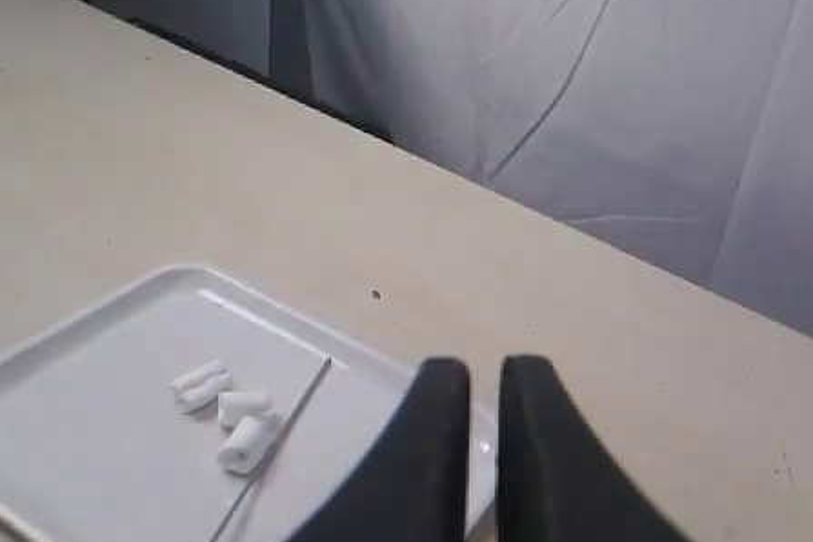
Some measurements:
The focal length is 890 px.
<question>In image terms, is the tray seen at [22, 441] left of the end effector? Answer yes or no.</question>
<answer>yes</answer>
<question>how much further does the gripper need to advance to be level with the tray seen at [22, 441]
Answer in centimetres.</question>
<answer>approx. 28.2 cm</answer>
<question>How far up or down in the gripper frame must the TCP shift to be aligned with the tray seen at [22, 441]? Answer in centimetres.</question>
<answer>down by 20.8 cm</answer>
